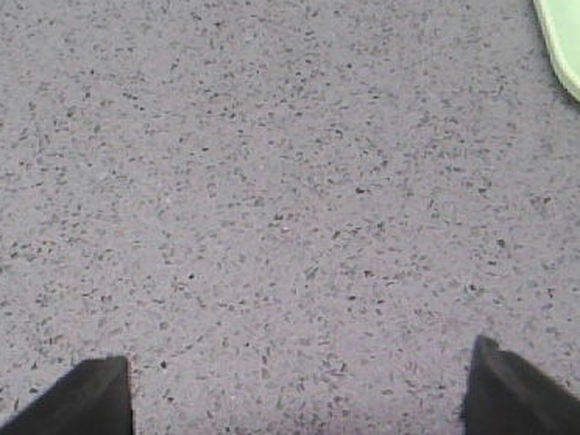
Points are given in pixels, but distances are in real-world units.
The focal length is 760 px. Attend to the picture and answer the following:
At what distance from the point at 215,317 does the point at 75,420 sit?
0.513ft

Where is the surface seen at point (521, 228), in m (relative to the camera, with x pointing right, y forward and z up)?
(0.081, 0.269, -0.004)

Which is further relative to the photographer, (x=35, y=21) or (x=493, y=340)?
(x=35, y=21)

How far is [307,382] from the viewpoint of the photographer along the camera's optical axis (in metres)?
0.24

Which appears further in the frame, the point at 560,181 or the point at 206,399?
the point at 560,181

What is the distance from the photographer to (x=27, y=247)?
0.27m

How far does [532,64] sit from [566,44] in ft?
0.05

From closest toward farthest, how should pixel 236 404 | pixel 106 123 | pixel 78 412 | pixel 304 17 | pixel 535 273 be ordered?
pixel 78 412, pixel 236 404, pixel 535 273, pixel 106 123, pixel 304 17

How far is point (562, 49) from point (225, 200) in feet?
0.47

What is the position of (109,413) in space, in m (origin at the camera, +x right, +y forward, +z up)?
(-0.025, 0.108, -0.028)

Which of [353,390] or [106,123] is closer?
[353,390]

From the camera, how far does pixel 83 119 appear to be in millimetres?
295

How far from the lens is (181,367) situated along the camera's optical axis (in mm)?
242

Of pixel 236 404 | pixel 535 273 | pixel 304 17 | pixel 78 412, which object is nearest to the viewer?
pixel 78 412

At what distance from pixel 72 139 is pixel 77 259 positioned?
0.05 meters

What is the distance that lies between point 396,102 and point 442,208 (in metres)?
0.05

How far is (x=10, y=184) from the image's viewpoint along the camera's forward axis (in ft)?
0.92

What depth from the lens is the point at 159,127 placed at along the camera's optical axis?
0.29m

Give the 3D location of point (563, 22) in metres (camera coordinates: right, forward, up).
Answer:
(0.113, 0.318, 0.080)

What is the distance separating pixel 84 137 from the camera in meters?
0.29

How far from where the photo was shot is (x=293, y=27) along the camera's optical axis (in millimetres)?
321

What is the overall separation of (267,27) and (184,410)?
0.17 m

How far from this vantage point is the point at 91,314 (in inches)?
9.92
